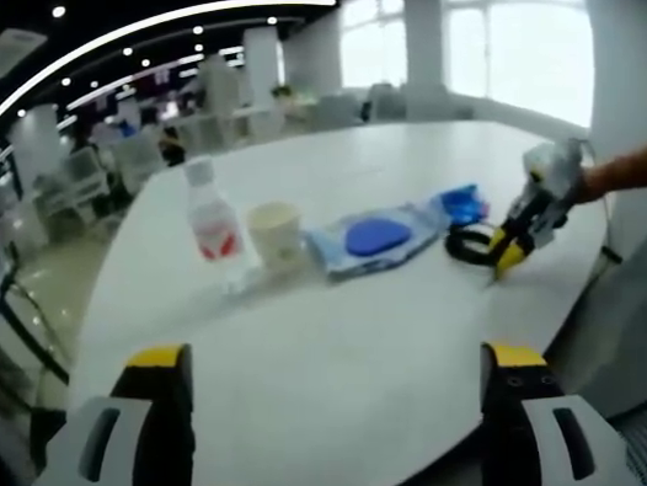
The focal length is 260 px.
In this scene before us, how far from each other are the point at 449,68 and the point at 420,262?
302.8 cm

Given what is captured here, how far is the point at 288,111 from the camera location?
2997 millimetres

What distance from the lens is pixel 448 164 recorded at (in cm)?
71.1

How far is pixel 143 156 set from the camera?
1.960 m

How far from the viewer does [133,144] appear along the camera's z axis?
1.886 metres

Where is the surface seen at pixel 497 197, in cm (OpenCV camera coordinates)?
(41.3, -10.7, 51.4)

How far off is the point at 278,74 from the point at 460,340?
594.8 cm

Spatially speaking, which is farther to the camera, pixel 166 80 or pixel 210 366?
pixel 166 80

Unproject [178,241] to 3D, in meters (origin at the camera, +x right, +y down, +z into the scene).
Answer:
(-0.279, -0.002, 0.449)

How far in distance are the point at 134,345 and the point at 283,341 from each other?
0.662ft

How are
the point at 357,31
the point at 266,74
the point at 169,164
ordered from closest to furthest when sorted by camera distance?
the point at 169,164 → the point at 357,31 → the point at 266,74

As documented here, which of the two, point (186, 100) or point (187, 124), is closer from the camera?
point (187, 124)

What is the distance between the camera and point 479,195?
0.530 meters

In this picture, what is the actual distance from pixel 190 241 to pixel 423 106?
1679 millimetres

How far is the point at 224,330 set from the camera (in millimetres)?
278

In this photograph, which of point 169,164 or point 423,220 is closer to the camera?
point 423,220

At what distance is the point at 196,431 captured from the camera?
0.173 metres

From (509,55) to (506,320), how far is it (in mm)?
2744

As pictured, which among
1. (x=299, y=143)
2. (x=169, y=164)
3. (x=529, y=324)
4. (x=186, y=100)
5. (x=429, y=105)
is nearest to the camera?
(x=529, y=324)

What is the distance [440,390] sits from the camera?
0.648 feet

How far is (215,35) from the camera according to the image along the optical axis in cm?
397.9

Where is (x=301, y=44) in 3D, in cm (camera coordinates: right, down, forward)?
(-52.3, -443.2, 461.3)

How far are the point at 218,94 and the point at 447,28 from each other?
2.593 m
